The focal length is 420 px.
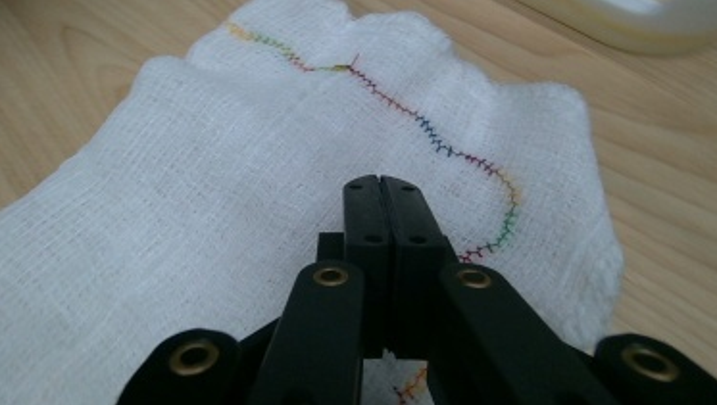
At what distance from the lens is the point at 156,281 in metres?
0.091

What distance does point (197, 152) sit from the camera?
0.345 ft

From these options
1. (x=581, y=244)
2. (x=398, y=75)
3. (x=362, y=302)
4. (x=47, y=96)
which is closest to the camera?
(x=362, y=302)

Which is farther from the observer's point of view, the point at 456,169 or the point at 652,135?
the point at 652,135

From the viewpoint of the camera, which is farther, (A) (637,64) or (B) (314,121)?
(A) (637,64)

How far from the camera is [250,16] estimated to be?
0.448 feet

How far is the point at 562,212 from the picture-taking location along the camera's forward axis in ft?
0.320

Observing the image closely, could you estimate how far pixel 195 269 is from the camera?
92 millimetres

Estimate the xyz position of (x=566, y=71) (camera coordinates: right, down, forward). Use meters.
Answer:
(0.074, -0.047, 0.150)

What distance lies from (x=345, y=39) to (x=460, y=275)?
9.3 centimetres

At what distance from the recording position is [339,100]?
0.117 meters

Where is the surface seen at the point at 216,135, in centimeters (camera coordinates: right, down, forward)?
(-3.7, -1.8, 10.7)

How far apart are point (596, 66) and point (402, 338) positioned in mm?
132

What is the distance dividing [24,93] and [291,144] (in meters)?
0.112

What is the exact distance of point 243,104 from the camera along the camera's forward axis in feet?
0.373

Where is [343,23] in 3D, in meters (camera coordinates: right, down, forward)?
(-0.005, -0.059, 0.137)

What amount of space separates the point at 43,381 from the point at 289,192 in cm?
7.4

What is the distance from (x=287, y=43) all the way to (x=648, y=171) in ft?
0.390

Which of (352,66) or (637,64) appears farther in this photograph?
(637,64)

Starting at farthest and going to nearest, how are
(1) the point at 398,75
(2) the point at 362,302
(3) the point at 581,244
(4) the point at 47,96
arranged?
(4) the point at 47,96, (1) the point at 398,75, (3) the point at 581,244, (2) the point at 362,302

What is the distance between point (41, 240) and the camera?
0.111 m

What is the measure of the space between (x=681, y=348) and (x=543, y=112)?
0.068m

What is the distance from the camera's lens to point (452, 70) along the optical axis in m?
0.126
